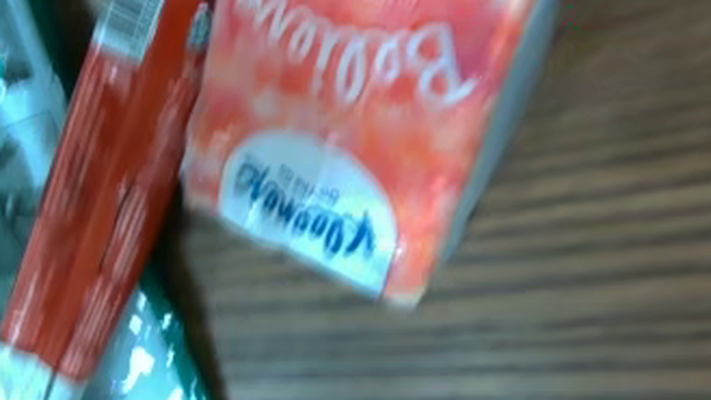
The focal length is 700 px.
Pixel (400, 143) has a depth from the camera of 11.7 centimeters.
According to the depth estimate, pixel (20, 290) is 16.7 centimeters from the camera.
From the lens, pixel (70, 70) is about 16.8 centimeters away.
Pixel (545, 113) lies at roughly 13.3 centimeters from the camera.
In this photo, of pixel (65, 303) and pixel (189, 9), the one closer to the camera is pixel (189, 9).
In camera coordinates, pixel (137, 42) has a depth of 14.4 centimeters.
